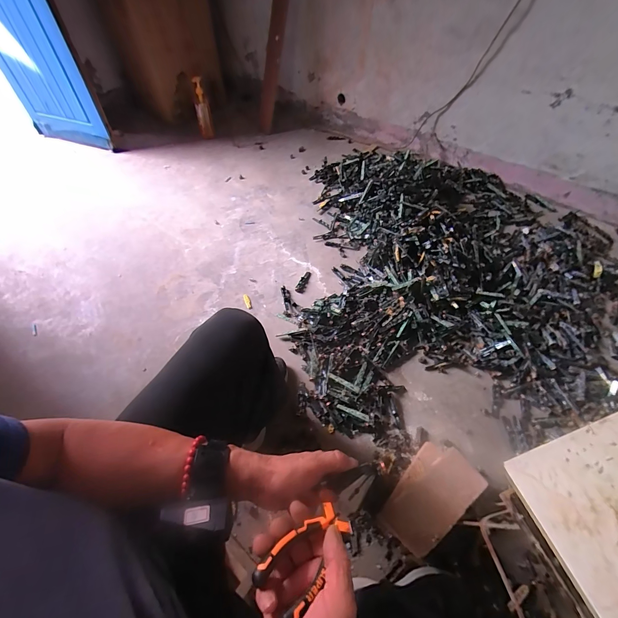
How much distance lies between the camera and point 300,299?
3.365 ft

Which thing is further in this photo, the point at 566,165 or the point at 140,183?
the point at 140,183

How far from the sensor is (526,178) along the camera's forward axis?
4.047 ft

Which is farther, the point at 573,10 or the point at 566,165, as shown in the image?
the point at 566,165

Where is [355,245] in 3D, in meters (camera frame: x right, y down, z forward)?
(0.179, -0.244, 1.150)

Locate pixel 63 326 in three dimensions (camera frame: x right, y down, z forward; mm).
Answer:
(-755, 54, 917)

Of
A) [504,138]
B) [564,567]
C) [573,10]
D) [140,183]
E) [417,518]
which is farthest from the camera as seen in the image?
[140,183]

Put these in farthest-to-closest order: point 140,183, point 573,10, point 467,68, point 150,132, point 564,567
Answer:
1. point 150,132
2. point 140,183
3. point 467,68
4. point 573,10
5. point 564,567

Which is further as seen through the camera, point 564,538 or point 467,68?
point 467,68

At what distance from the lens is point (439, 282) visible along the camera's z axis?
0.977 meters

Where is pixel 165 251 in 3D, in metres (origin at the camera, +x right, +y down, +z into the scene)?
(-0.546, -0.218, 1.136)

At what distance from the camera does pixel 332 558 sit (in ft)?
0.838

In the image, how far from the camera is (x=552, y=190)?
47.96 inches

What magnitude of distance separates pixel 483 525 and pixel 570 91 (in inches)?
51.65

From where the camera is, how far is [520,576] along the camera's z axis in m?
0.630

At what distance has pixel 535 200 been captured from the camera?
4.126 ft

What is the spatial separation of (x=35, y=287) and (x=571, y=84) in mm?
1881

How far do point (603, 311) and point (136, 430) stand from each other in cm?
134.5

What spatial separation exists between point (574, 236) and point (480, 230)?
1.137 ft

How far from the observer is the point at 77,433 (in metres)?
0.309

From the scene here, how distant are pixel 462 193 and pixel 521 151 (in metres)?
0.244

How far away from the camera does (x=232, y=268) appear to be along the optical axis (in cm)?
109.3

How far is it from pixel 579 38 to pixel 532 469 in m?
1.246
